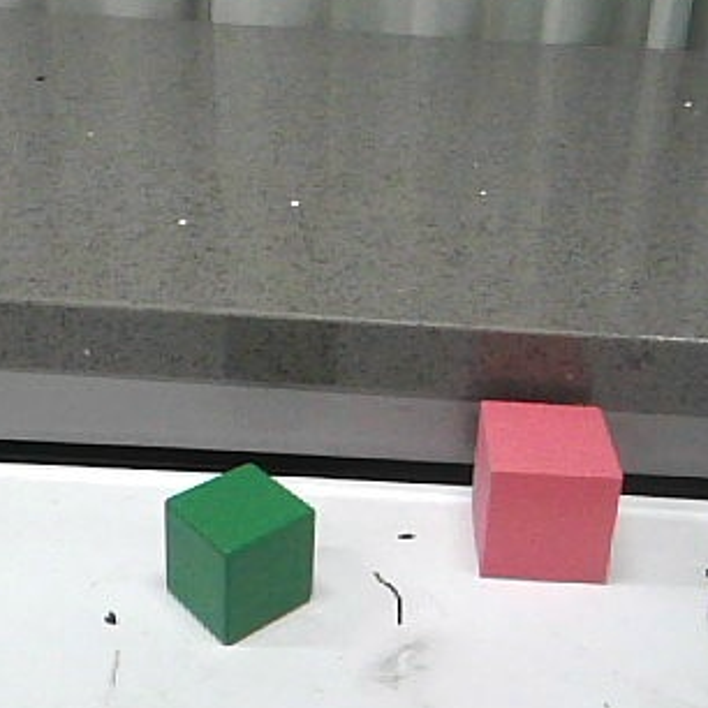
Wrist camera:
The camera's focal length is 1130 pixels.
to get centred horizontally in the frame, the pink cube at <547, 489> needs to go left.
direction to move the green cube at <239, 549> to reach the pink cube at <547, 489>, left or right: right
